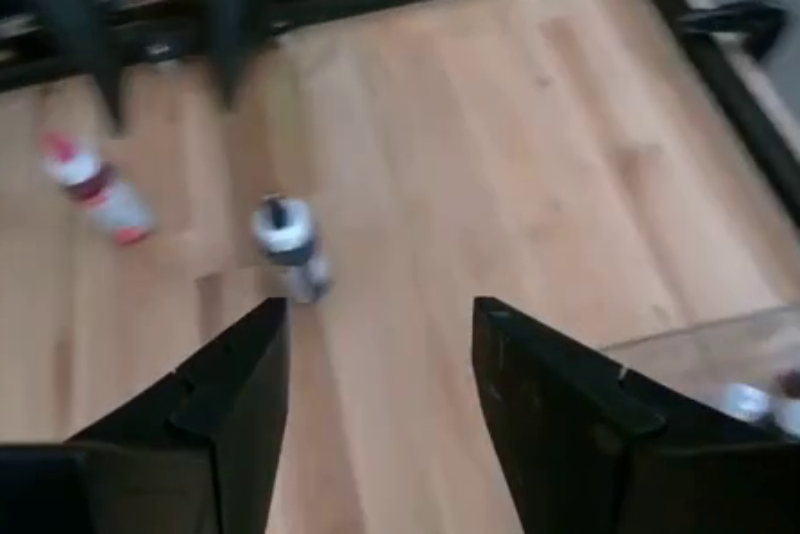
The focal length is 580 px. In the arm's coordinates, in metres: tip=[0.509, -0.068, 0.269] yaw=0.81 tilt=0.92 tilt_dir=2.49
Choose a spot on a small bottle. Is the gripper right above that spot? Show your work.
Small bottle: at (81, 172)
Where the gripper would land: (415, 492)
Error right in the picture ~ -0.191 m
Error up in the picture ~ 0.169 m
Picture right, in the arm's axes = (cos(yaw), sin(yaw)) = (cos(0.81), sin(0.81)) = (0.689, 0.724)
Picture up, in the arm's axes = (-sin(yaw), cos(yaw)) = (-0.724, 0.689)
Move = error right * picture right + error up * picture up = -0.191 * (0.689, 0.724) + 0.169 * (-0.724, 0.689) = (-0.254, -0.022) m
Goal = tip + move = (0.509, -0.068) + (-0.254, -0.022) = (0.255, -0.090) m
Distance to move = sqrt((-0.254)**2 + (-0.022)**2) = 0.255 m
Lined up (within 0.02 m)? 0.255 >= 0.02, so no
